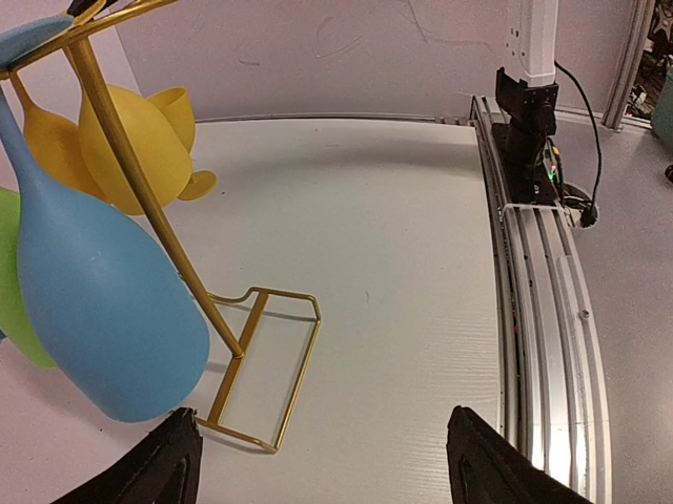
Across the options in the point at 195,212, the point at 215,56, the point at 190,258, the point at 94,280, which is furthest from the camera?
the point at 215,56

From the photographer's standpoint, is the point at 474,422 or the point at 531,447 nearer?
the point at 474,422

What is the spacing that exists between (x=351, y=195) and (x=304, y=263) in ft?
0.435

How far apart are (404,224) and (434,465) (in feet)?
0.972

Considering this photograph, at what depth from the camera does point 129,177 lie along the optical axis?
17.0cm

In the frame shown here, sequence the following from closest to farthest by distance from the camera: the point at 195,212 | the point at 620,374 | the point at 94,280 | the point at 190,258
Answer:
the point at 94,280 < the point at 620,374 < the point at 190,258 < the point at 195,212

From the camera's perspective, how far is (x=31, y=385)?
0.354 metres

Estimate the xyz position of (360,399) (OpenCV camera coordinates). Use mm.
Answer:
(32, 148, 323)

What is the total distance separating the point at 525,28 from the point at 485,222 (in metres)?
0.257

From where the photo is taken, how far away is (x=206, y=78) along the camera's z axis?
687 mm

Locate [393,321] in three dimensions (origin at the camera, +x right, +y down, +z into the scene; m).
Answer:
(0.071, 0.081, 0.373)

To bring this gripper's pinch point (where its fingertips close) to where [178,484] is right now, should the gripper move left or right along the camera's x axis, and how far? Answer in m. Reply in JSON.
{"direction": "left", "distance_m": 0.040}

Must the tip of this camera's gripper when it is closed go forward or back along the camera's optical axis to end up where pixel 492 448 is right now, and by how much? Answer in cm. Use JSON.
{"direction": "back", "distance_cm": 2.5}

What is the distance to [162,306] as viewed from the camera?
15.4 cm

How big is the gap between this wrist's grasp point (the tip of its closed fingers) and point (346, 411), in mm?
248

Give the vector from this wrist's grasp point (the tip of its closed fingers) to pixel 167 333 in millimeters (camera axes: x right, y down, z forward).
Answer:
(-75, -11, 62)

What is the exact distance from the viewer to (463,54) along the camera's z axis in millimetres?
556

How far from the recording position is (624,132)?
1.764ft

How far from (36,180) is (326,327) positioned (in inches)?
12.39

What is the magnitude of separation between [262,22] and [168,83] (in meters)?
0.276

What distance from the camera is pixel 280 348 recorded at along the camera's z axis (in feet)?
1.210

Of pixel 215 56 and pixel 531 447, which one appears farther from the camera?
pixel 215 56

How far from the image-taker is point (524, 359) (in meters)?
0.322

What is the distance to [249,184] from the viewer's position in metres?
0.557

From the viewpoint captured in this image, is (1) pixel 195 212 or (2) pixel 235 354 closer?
(2) pixel 235 354

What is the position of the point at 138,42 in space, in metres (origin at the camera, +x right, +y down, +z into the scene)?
(-0.416, -0.449, 0.627)

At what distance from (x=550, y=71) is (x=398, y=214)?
28.2cm
